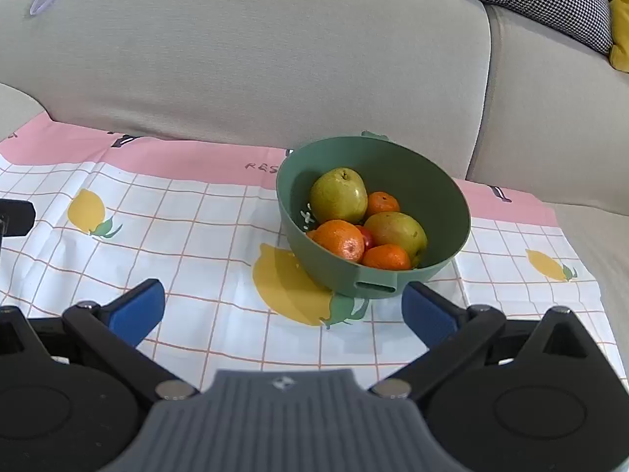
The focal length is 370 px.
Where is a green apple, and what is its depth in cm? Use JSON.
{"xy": [337, 196], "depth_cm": 37.3}
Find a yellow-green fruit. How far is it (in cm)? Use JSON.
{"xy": [389, 227], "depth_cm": 34.6}
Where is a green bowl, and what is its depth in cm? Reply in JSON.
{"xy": [389, 167], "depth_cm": 42.0}
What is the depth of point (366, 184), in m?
0.43
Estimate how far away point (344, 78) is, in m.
0.51
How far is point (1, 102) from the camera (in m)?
0.51
